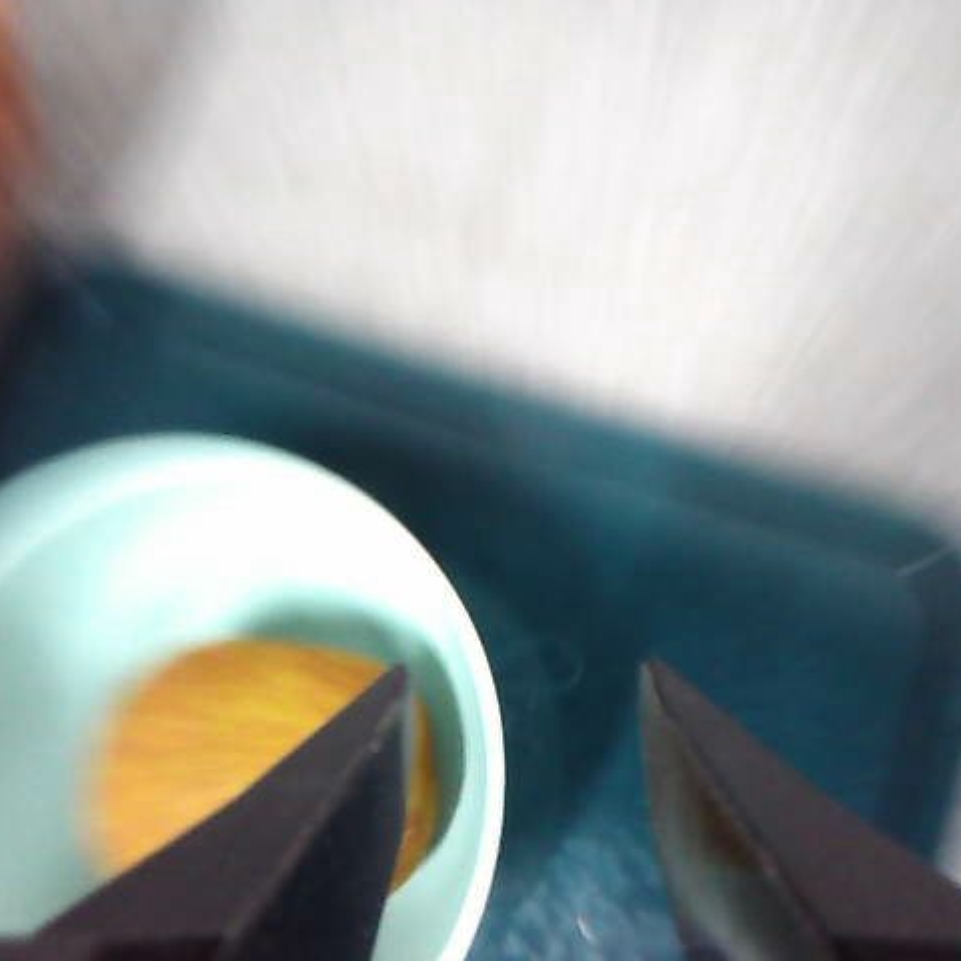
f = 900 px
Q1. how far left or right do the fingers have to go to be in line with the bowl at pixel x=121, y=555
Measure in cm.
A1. Roughly 9cm to the left for the bowl at pixel x=121, y=555.

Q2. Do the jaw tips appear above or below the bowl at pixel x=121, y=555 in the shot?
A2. In the shot, the jaw tips are below the bowl at pixel x=121, y=555.

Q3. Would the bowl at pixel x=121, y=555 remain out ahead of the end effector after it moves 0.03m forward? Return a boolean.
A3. true

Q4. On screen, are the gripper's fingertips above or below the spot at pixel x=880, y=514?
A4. The gripper's fingertips appear below the spot at pixel x=880, y=514 in the picture.

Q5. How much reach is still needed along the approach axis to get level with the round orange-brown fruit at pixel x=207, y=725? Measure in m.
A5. Around 0.04m to go.

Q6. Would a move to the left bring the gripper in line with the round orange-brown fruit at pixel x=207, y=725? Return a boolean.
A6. true

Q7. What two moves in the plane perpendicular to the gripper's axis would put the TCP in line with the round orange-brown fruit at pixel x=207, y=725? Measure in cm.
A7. To center the round orange-brown fruit at pixel x=207, y=725 on the tool axis, the gripper moves 6cm to the left and 4cm down.

